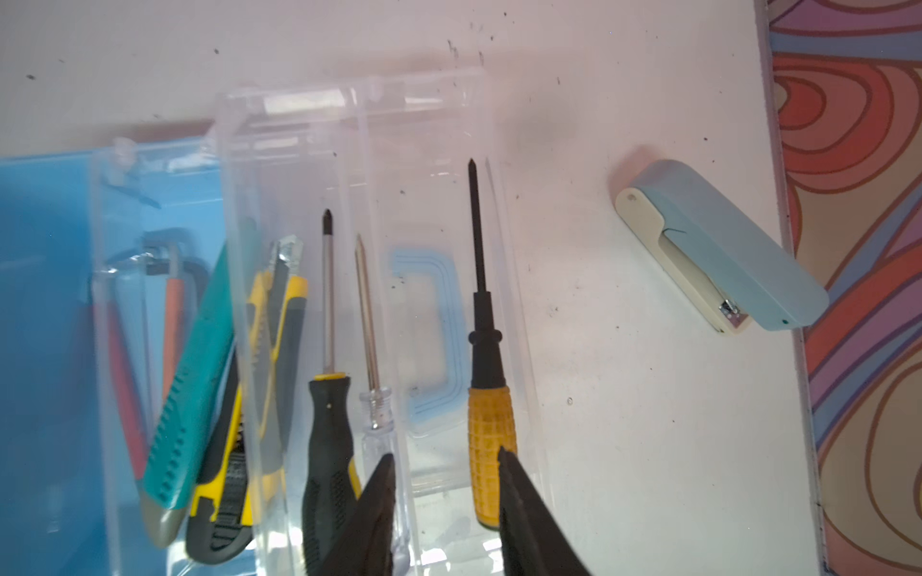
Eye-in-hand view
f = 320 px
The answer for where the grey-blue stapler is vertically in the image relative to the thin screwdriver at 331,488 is up.
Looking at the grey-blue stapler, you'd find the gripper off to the left in this shot.
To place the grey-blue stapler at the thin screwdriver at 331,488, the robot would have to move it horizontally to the left in the image.
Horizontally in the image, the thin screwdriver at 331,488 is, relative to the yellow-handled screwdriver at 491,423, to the left.
